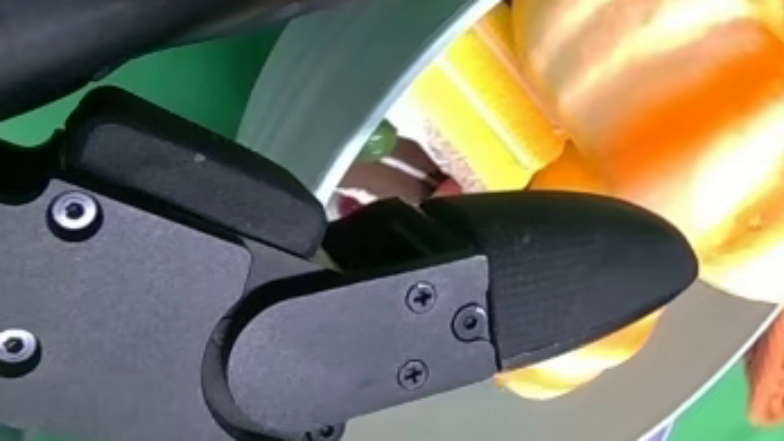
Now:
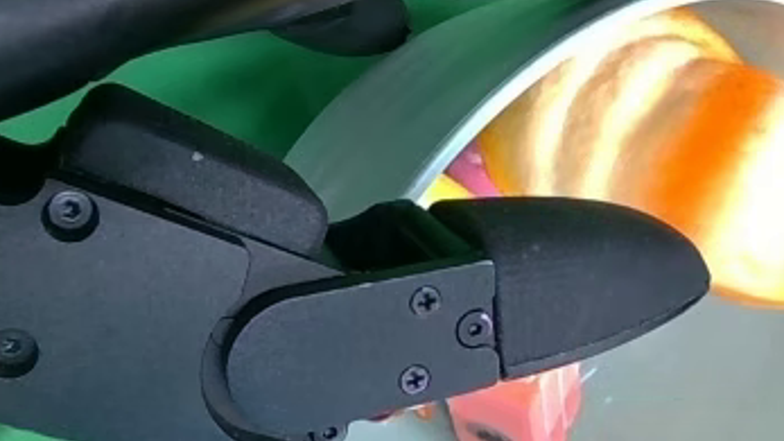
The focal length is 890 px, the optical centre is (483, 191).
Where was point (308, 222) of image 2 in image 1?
on the gripper
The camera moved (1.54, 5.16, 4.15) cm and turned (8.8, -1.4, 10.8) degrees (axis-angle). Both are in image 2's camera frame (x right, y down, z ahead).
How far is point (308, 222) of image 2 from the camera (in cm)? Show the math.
Match in image 1: it moves with the camera, so can't triangulate
Depth ≈ 9.5 cm
